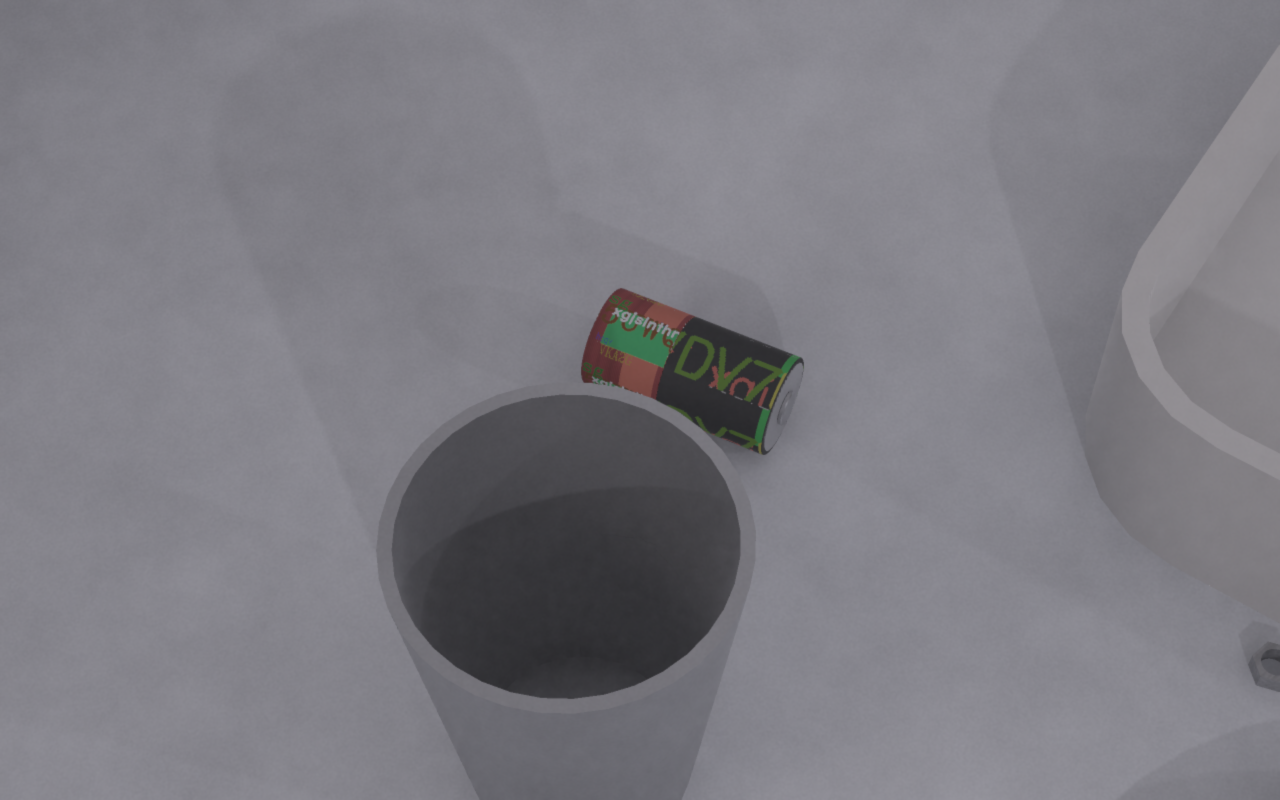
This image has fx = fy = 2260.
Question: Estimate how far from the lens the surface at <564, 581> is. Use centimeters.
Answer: 50.7 centimeters.

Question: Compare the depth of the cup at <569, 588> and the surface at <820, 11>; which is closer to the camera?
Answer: The cup at <569, 588>.

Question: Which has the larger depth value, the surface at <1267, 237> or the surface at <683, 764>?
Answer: The surface at <1267, 237>.

